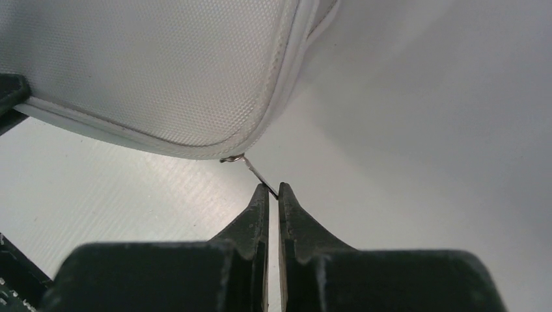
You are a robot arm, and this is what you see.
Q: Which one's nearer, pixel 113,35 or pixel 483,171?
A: pixel 113,35
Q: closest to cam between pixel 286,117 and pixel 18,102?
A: pixel 18,102
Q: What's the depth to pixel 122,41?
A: 129 mm
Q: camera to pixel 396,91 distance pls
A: 192 mm
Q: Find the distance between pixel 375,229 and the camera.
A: 211 mm
